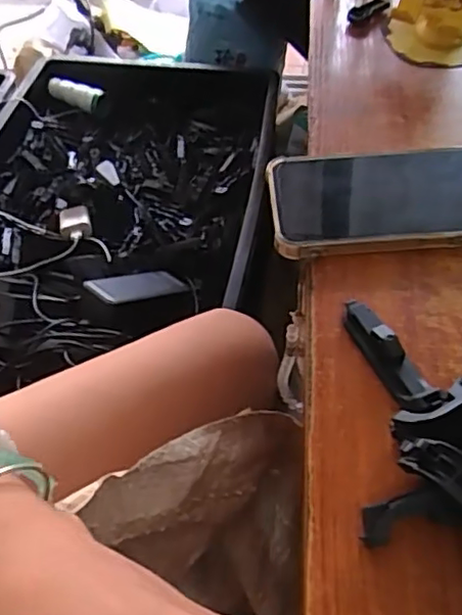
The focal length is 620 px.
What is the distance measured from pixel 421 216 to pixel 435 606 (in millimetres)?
220

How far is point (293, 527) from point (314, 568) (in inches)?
4.83

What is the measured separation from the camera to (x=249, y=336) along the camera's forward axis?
0.470 metres

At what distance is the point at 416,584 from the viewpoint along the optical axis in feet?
0.796

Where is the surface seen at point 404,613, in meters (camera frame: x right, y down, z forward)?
(0.067, 0.119, 0.237)

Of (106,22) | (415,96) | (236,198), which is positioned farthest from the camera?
(106,22)

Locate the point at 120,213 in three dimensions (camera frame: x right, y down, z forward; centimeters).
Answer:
(-15.7, -13.5, 89.4)

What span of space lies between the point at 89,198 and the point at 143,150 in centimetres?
14.5

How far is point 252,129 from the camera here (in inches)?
39.33

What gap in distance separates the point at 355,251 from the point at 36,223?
626 millimetres

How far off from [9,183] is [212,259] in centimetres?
34.5

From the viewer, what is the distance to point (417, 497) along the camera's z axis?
0.247m

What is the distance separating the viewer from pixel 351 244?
0.352 metres

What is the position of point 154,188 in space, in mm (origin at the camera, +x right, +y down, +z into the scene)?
(-112, -177, 925)

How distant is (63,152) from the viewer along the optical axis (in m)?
0.982

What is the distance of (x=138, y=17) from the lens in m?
1.336

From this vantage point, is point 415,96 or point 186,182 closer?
point 415,96

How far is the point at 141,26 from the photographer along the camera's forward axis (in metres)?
1.326

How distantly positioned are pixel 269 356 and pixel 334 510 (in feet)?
0.682

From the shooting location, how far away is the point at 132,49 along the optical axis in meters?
1.307

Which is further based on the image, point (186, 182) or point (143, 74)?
point (143, 74)

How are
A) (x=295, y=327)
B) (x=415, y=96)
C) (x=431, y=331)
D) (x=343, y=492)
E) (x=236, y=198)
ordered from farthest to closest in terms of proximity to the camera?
(x=236, y=198), (x=415, y=96), (x=295, y=327), (x=431, y=331), (x=343, y=492)

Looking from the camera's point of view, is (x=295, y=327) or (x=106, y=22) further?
(x=106, y=22)
